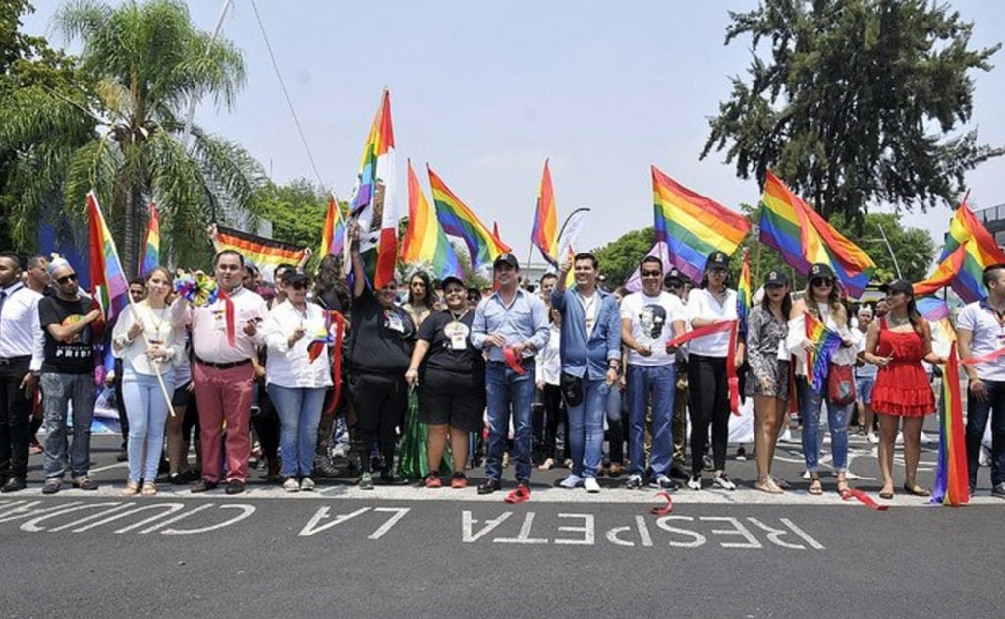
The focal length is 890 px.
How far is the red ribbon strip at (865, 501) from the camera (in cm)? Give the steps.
Edges: (843, 492), (889, 507)
Physical size ~ 37.1 cm
Size in pixels = sqrt((889 - 843)**2 + (507 - 492)**2) = 48 px
Distance from the camera = focal length * physical size / size in pixels = 890 * 37.1 / 48 = 687.9 cm
